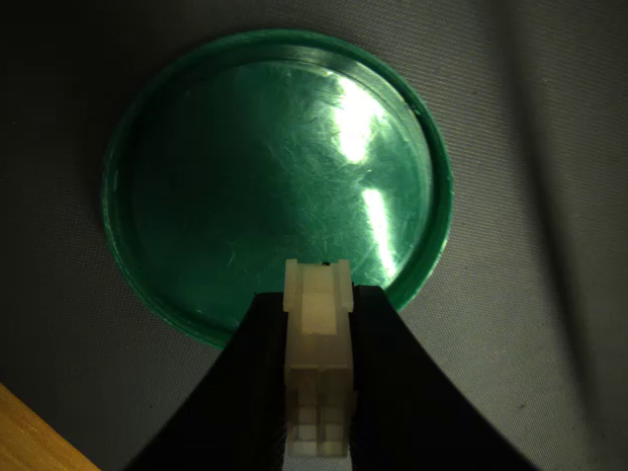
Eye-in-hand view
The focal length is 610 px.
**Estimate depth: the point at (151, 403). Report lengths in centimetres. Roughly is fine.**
Around 19 cm

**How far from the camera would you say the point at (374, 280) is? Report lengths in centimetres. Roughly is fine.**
Around 18 cm

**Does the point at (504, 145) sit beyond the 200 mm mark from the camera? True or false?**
False

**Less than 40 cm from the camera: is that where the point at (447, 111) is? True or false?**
True

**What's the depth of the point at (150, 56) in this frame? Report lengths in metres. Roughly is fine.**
Around 0.15 m

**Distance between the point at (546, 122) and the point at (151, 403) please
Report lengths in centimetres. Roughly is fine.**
Around 14 cm

